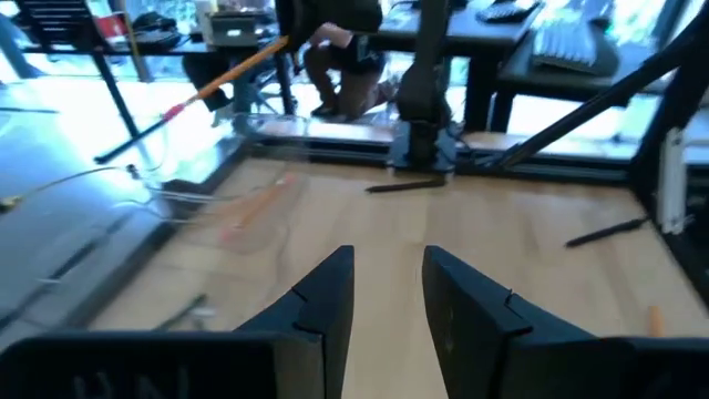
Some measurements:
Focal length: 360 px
### Estimate the real-world distance between the surface at (36, 265) and the surface at (59, 57). Answer in metres.
The distance is about 2.50 meters.

### For the surface at (7, 208) and the surface at (192, 278), whose distance to the camera is larger?
The surface at (7, 208) lies farther out.

### Give me the depth of the surface at (36, 265). Answer in metres.
The depth is 0.47 meters.

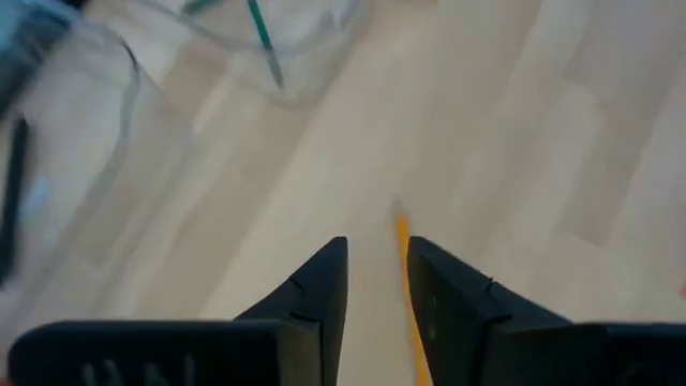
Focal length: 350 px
### Estimate the real-world distance between the surface at (197, 223) and the surface at (393, 103). Answer in metres.
The distance is about 0.20 meters.

### Give me the depth of the surface at (393, 103). Answer in metres.
The depth is 0.32 meters.

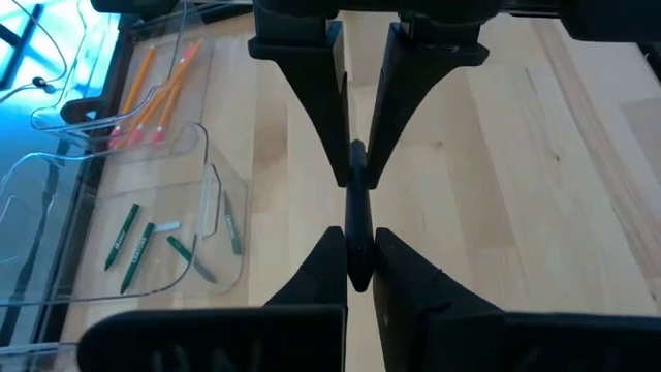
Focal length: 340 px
### Estimate the real-world distance between the surface at (344, 277) and the surface at (270, 109). Answer in metres.
The distance is about 0.43 meters.

### Give me the depth of the surface at (362, 16). Answer in metres.
The depth is 0.50 meters.

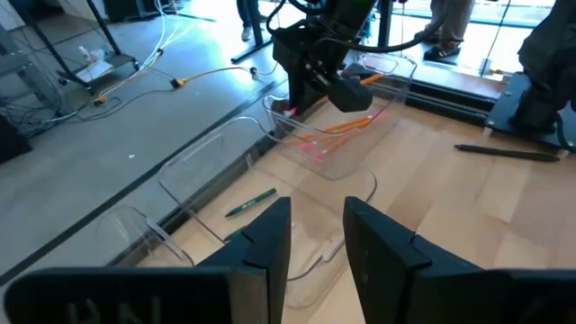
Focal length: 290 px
### Estimate the real-world distance between the surface at (230, 43) and the surface at (140, 185). Answer in metres.
The distance is about 2.14 meters.

### Give me the depth of the surface at (230, 43). Answer in metres.
The depth is 3.29 meters.

